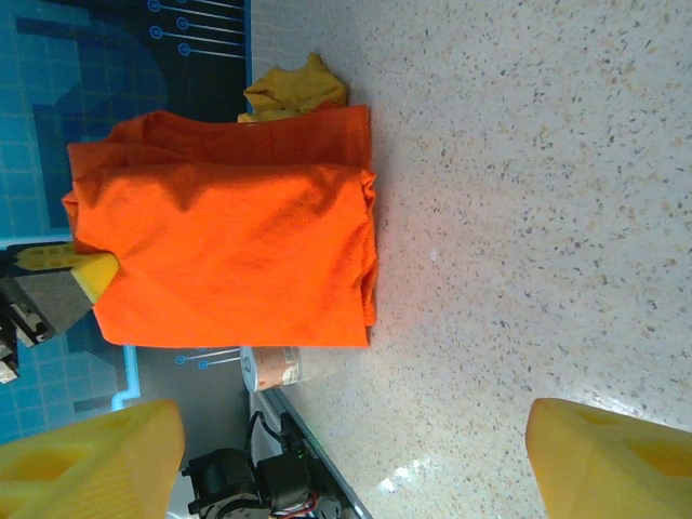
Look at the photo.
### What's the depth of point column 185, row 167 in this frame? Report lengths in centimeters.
31.7 centimeters

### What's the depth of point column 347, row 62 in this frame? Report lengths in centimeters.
38.7 centimeters

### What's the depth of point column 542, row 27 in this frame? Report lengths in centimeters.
21.1 centimeters

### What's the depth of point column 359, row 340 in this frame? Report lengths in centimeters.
38.5 centimeters

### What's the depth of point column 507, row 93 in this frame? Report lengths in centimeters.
23.4 centimeters

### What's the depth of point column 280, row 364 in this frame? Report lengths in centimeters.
55.1 centimeters

